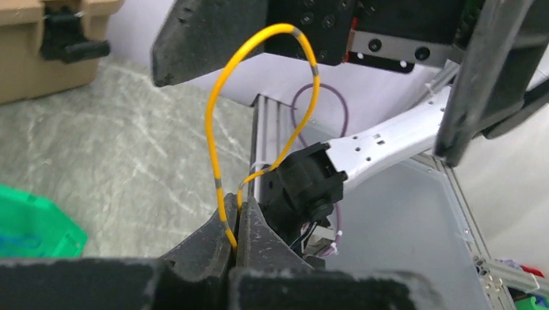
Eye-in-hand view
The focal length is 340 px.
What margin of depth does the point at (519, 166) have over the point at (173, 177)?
approx. 0.607 metres
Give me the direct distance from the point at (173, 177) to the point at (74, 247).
approx. 0.178 metres
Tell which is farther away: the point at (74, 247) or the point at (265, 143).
the point at (265, 143)
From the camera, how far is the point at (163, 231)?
approx. 0.439 metres
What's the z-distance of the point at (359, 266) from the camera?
approx. 0.562 metres
